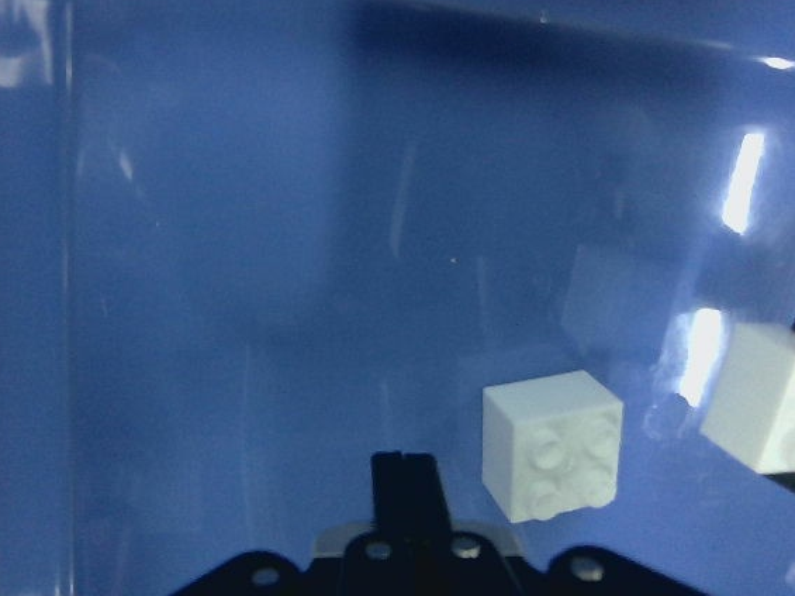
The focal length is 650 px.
1. I want to know how far the block at x=552, y=427 is from the camera.
Maybe 6.8 inches.
2. Can you estimate how wide the block at x=552, y=427 actually is?
About 1.5 inches, judging by the image.
